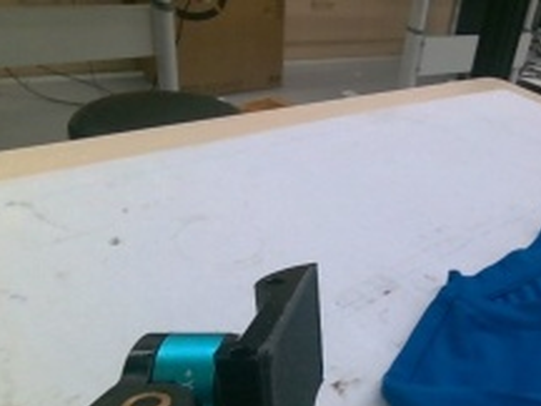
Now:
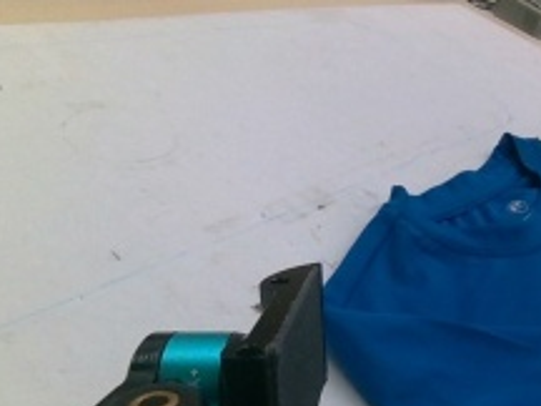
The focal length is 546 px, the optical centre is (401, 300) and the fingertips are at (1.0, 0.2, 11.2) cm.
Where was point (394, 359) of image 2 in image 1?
out of view
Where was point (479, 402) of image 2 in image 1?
out of view
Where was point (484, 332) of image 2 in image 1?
[537, 400]
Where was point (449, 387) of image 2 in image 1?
out of view
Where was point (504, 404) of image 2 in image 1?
out of view
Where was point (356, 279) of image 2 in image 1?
[419, 356]
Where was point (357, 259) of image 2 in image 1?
[420, 339]
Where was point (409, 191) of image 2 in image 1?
[464, 273]
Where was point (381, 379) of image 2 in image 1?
out of view
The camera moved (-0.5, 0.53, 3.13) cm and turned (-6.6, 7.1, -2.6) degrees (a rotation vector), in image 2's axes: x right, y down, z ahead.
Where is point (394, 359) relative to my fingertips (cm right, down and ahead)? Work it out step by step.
Match in image 1: out of view, so can't triangulate
Depth by eye ≈ 19.2 cm
Right of the camera = (x − centre x) × depth / focal length = (394 − 401) × 19.2 / 546 = -0.2 cm
Down from the camera = (y − centre y) × depth / focal length = (359 − 300) × 19.2 / 546 = 2.1 cm
From the fingertips = (right, down, depth) − fingertips = (-0.2, 2.1, 19.2) − (1.0, 0.2, 11.2) = (-1.2, 1.9, 8.0) cm
If I closed now, would that point be between the fingertips? no
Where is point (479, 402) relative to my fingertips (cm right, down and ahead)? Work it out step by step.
Match in image 1: out of view, so can't triangulate
Depth by eye ≈ 19.5 cm
Right of the camera = (x − centre x) × depth / focal length = (479 − 401) × 19.5 / 546 = 2.8 cm
Down from the camera = (y − centre y) × depth / focal length = (402 − 300) × 19.5 / 546 = 3.6 cm
From the fingertips = (right, down, depth) − fingertips = (2.8, 3.6, 19.5) − (1.0, 0.2, 11.2) = (1.8, 3.4, 8.3) cm
If I closed now, would that point be between the fingertips? no
